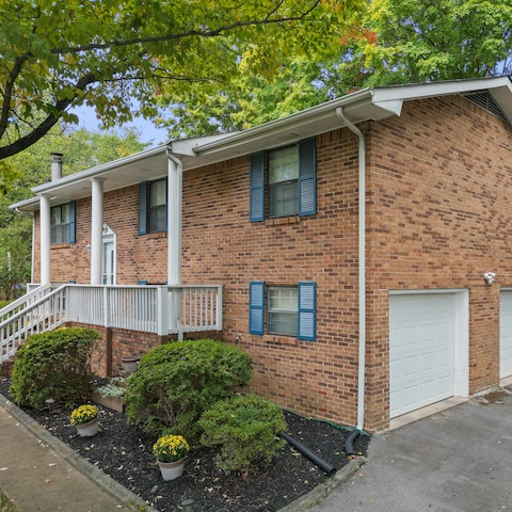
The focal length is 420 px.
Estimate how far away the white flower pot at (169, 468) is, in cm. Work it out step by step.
Edge pixels: (157, 463), (185, 463)
Real size ~ 33.6 cm
Apparent size = 185 - 157 = 28 px
Depth = focal length * real size / apparent size = 420 * 33.6 / 28 = 504.0 cm
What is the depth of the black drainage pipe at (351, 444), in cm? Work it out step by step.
Edge pixels: (355, 429), (347, 456)
Real size ~ 38.1 cm
Apparent size = sqrt((355 - 347)**2 + (456 - 429)**2) = 28 px
Depth = focal length * real size / apparent size = 420 * 38.1 / 28 = 571.5 cm
